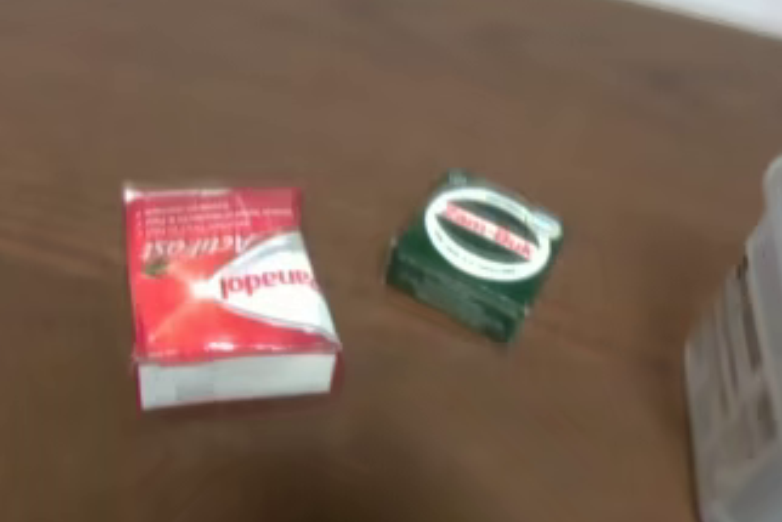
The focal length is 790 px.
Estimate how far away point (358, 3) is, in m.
0.476
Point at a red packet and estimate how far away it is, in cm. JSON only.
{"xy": [234, 324], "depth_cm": 26.9}
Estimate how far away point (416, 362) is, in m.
0.321
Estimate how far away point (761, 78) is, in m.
0.535
